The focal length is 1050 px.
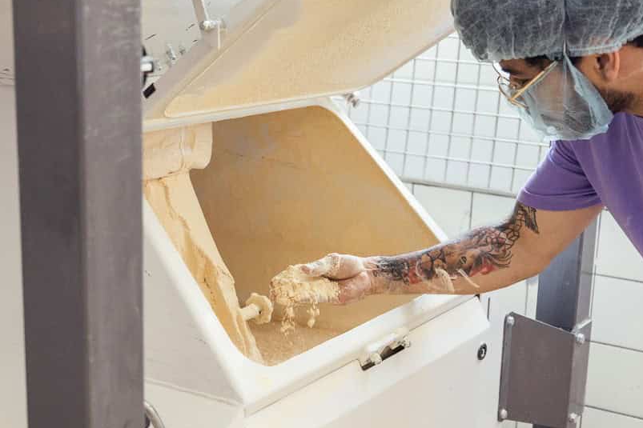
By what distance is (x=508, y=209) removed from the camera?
2.53 meters

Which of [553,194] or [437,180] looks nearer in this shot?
[553,194]

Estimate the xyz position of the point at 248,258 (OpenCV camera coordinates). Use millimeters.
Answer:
(-129, 80, 1850)

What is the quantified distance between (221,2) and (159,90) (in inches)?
8.0

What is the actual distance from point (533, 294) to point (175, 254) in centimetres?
146

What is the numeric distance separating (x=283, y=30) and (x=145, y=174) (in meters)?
0.29

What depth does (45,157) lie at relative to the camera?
0.77 metres

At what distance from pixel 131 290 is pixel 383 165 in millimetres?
977

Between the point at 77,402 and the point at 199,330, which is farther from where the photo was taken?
the point at 199,330

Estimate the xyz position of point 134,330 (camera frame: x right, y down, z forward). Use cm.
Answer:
(-15, 9, 82)

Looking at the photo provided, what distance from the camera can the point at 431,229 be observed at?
172cm

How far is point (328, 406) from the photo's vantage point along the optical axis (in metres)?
1.35

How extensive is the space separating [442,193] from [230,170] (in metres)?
0.92

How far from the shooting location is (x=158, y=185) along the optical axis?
1.45 m

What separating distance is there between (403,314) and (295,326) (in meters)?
0.26

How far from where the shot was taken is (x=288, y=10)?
1.22 meters

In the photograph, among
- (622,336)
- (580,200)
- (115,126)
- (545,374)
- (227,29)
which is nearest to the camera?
(115,126)

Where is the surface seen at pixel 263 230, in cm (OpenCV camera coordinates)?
(-10, 3, 183)

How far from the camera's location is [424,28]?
1.63 m

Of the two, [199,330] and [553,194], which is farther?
[553,194]

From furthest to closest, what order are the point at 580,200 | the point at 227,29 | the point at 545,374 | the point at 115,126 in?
the point at 545,374
the point at 580,200
the point at 227,29
the point at 115,126

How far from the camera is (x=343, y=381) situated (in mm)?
1400

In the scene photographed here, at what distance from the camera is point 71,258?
77 centimetres
